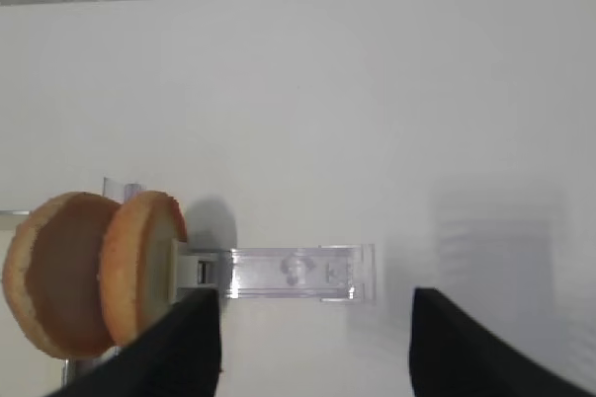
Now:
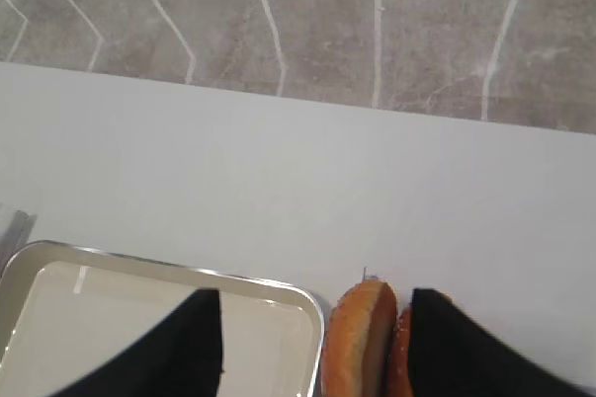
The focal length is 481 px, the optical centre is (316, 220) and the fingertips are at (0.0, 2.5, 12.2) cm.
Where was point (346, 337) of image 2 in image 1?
[14, 258]
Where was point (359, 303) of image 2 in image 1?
[31, 222]
